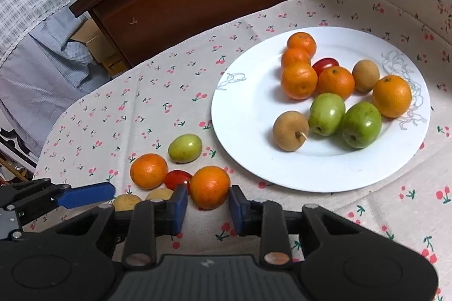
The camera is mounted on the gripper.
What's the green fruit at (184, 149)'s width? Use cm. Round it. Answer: roughly 3cm
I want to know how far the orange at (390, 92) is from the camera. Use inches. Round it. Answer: The camera is 5in from the orange at (390, 92).
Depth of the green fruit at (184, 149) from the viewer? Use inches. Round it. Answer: 8in from the camera.
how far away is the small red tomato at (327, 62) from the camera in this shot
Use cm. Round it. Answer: That's 19cm.
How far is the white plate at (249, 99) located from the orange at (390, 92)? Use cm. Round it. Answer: Around 13cm, point to point.
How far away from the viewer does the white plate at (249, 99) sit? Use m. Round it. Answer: The depth is 0.22m.
